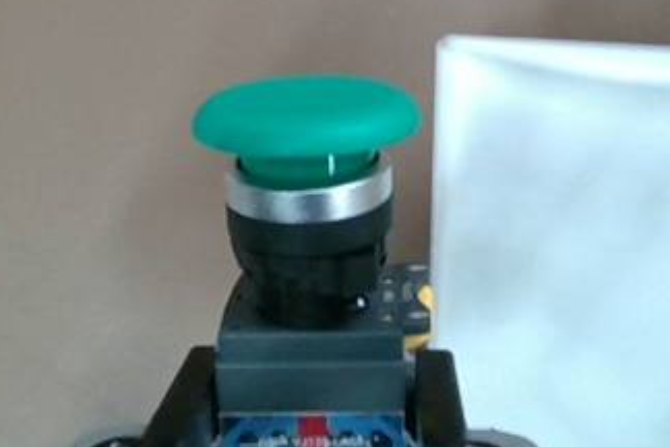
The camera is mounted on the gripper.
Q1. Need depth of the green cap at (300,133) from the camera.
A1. I'd estimate 132 mm.

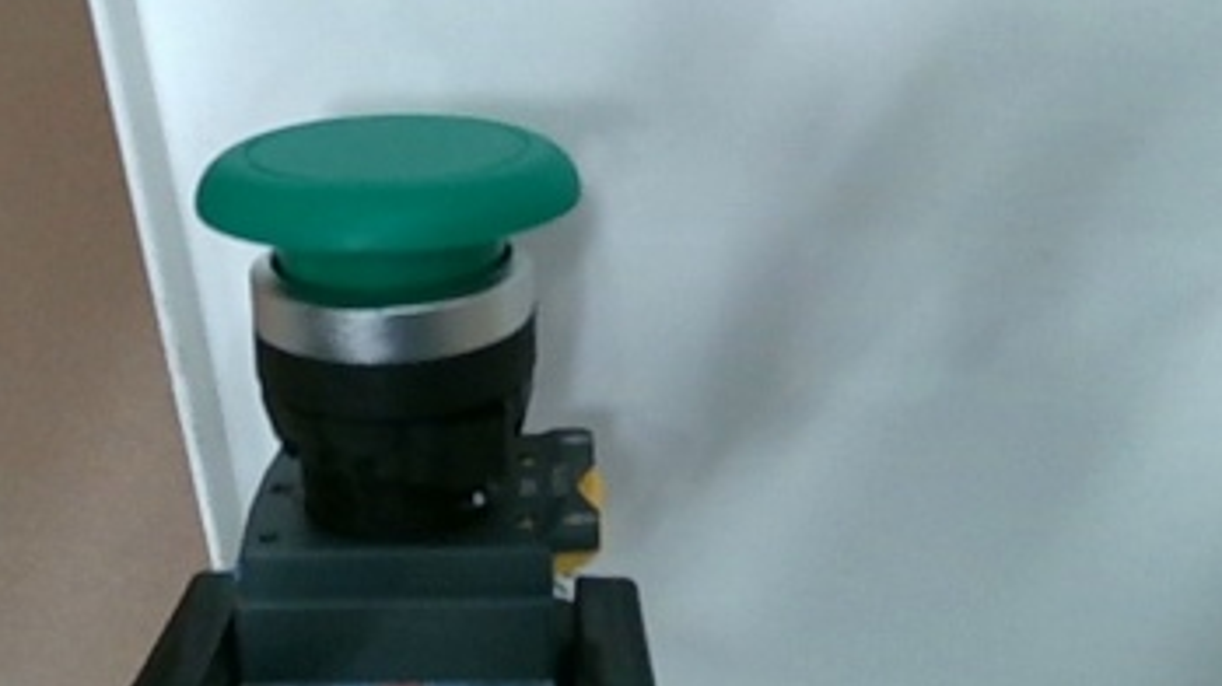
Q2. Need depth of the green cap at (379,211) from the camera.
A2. I'd estimate 132 mm.

